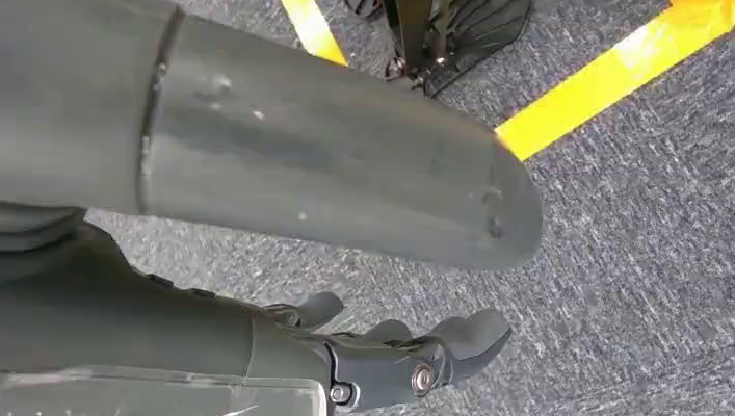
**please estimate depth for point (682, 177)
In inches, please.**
Close to 19 inches.

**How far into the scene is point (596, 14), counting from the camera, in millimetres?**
Close to 538 millimetres.

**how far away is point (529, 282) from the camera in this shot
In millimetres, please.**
Roughly 597 millimetres from the viewpoint.

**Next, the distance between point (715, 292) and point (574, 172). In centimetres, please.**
roughly 21 centimetres

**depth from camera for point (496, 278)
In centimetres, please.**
Roughly 62 centimetres.

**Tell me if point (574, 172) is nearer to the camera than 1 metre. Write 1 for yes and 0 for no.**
1

